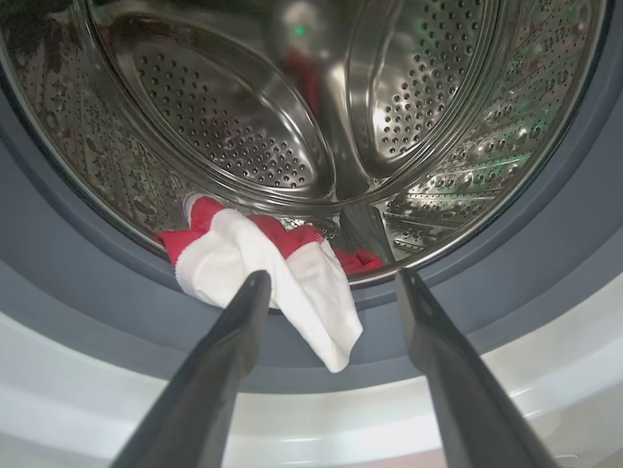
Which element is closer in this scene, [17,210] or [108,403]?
[17,210]

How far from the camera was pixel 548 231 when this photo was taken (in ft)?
0.52

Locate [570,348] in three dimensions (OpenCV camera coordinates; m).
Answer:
(0.172, 0.076, 0.191)

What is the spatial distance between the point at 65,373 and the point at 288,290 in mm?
138

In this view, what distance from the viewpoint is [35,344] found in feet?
0.55

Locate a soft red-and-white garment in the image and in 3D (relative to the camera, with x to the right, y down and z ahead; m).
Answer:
[221,260], at (-0.056, 0.018, 0.201)

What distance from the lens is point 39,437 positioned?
0.637 feet

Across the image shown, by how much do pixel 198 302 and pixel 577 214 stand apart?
228 millimetres

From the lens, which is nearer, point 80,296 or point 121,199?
point 80,296

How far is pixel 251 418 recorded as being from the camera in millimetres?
230

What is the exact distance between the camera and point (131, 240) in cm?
22.0

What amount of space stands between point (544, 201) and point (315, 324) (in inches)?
5.73

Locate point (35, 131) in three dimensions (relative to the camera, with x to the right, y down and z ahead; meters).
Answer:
(-0.158, -0.059, 0.188)

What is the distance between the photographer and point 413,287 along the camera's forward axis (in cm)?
8.8

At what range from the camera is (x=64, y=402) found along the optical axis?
199mm

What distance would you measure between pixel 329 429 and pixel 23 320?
0.21 meters

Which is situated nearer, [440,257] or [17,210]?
[17,210]

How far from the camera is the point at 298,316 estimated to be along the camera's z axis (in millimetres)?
183
